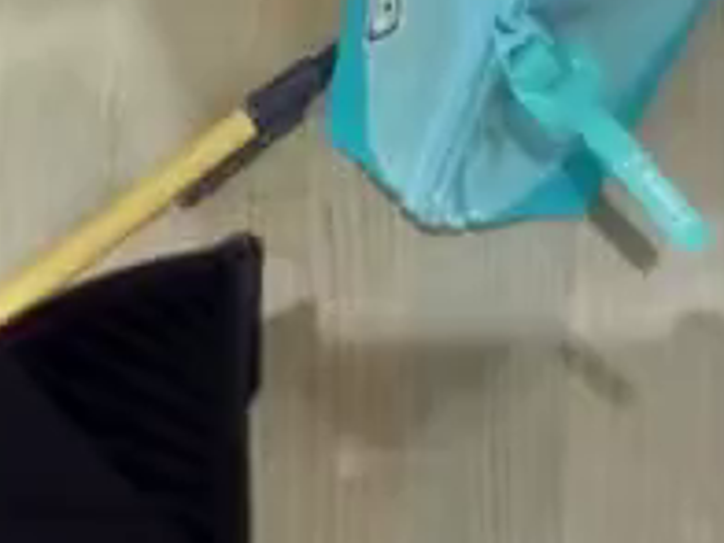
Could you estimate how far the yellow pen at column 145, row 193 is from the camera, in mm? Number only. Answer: 376
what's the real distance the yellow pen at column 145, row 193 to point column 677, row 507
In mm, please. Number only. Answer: 166
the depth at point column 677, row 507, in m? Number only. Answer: 0.363
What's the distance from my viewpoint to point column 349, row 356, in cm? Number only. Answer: 37.3
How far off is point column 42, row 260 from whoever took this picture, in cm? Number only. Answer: 37.6
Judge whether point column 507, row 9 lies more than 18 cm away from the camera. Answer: Yes.
